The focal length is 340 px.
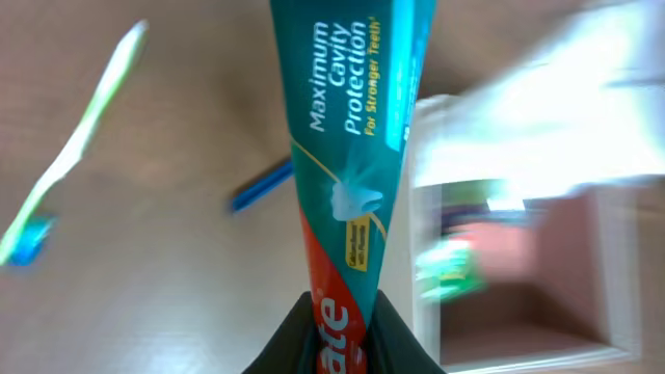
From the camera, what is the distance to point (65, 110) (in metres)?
0.252

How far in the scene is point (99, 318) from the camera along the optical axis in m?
0.243

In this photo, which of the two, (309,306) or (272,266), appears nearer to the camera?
(309,306)

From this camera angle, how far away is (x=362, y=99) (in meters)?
0.062

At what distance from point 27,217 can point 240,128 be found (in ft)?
0.537

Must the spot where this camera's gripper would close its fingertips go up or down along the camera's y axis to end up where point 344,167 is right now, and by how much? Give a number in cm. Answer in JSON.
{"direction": "up", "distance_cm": 3.8}

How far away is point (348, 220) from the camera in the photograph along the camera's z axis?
0.066 m

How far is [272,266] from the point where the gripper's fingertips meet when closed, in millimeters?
201

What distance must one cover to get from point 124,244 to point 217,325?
9.5cm

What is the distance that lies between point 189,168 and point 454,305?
280 millimetres

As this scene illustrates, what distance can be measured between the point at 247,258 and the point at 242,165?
0.256 ft

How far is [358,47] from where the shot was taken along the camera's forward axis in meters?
0.060

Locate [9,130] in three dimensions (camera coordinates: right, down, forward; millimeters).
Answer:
(-233, -41, 240)

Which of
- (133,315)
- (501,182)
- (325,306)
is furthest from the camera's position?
(501,182)

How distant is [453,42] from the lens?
14.86 inches

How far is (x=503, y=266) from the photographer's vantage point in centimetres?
36.1

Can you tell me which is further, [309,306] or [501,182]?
[501,182]

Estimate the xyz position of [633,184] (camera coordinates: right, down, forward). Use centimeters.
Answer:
(39.9, -0.4, 44.6)

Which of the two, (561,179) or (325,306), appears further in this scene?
(561,179)

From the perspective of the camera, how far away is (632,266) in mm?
426

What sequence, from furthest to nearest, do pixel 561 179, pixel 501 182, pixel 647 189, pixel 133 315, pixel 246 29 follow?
pixel 647 189, pixel 561 179, pixel 501 182, pixel 246 29, pixel 133 315

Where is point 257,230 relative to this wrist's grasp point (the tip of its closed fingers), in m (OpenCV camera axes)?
(-0.065, 0.002, 0.191)

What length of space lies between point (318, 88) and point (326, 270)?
0.116 ft

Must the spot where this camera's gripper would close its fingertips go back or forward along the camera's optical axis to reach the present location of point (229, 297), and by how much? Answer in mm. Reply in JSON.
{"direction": "forward", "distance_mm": 178}

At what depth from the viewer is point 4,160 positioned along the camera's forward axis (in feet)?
0.776

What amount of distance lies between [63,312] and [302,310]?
25.0 centimetres

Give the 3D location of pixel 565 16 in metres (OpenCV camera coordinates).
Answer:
(0.308, -0.229, 0.445)
